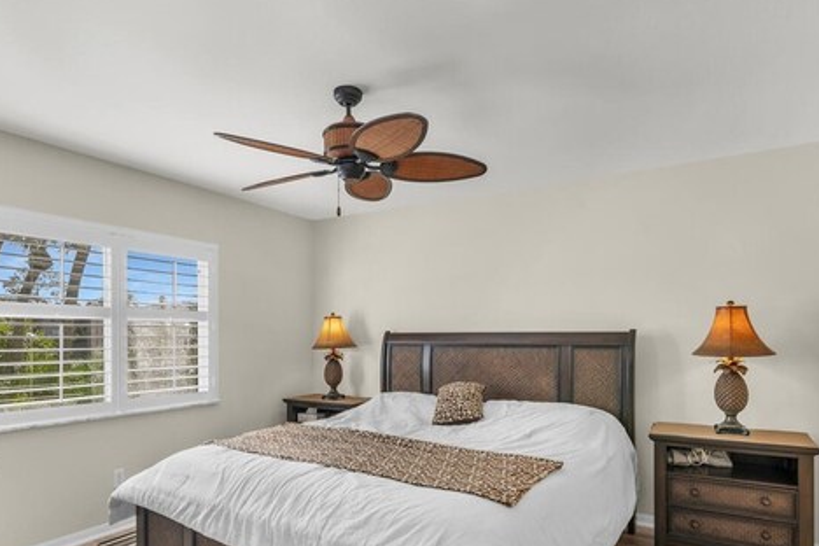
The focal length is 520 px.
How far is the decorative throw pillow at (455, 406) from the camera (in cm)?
358.0
